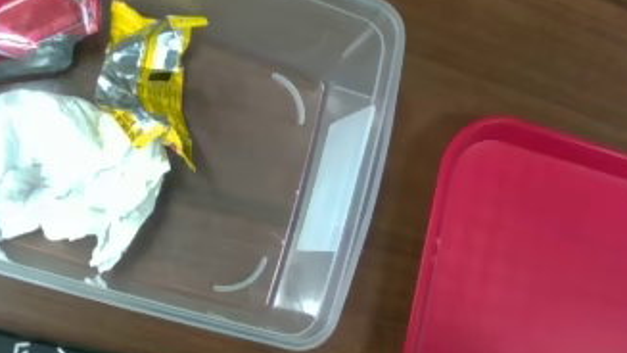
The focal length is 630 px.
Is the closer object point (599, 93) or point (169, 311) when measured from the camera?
point (169, 311)

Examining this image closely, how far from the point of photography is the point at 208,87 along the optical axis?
0.402m

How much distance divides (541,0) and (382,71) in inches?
8.50

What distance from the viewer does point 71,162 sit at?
0.338m

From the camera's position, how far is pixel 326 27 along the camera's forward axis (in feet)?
1.167

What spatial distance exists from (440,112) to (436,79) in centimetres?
2.3

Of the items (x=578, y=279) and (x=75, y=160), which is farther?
(x=578, y=279)

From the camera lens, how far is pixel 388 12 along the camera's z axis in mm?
331

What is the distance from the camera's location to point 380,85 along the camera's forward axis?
328 millimetres

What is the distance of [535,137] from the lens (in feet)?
1.470

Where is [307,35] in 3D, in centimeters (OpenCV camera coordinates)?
(-0.4, -8.3, 37.3)

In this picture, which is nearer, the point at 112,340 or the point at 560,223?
the point at 112,340

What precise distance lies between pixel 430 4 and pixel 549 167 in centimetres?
14.3

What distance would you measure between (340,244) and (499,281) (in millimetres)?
172

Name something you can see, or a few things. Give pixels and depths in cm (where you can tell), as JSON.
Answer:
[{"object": "crumpled white napkin", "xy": [54, 171], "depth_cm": 34.0}, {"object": "yellow wrapper", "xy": [152, 77], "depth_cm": 34.8}, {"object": "clear tub", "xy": [353, 179]}]

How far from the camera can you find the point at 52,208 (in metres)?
0.343

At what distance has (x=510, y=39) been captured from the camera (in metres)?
0.469

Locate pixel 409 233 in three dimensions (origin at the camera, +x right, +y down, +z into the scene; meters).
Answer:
(0.063, 0.038, 0.422)
